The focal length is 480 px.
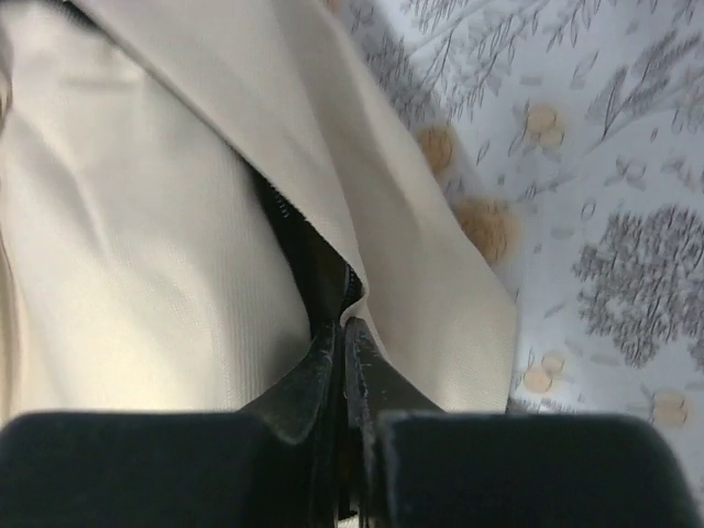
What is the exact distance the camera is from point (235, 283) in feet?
0.44

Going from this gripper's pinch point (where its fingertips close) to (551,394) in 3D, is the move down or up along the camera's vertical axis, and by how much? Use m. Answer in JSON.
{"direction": "down", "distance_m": 0.035}

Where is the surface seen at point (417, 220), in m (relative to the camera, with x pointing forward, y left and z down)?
(0.182, -0.025, -0.016)

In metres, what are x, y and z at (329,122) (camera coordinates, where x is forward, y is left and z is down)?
(0.174, 0.008, -0.052)

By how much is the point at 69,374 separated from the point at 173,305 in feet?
0.18

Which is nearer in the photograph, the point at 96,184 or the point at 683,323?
the point at 96,184

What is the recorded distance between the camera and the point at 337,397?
0.277ft

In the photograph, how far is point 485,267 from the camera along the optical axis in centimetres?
19.0

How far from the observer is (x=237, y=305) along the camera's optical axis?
0.439 feet

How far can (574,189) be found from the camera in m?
0.17

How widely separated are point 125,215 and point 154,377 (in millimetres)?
49

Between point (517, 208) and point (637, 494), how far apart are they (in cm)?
16.8

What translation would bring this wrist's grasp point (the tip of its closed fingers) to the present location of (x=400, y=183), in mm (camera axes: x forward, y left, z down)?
(30, -20, -50)

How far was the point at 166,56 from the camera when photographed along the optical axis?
13.8 cm

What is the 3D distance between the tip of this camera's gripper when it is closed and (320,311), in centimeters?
1.1

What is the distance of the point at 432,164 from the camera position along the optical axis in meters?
0.20

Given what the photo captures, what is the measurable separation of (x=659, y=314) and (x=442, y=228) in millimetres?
84

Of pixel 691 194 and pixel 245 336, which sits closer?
pixel 245 336

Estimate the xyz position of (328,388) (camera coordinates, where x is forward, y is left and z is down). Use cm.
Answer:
(9.0, 0.5, 2.4)

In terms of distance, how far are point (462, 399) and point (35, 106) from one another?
184 millimetres

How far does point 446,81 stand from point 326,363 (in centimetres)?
13.5

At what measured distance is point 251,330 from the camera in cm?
13.5

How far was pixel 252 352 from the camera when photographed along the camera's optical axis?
13.4 cm

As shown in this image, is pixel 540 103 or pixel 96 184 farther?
pixel 540 103

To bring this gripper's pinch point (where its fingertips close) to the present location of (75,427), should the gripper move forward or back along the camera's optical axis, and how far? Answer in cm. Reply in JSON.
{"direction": "back", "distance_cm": 11.6}
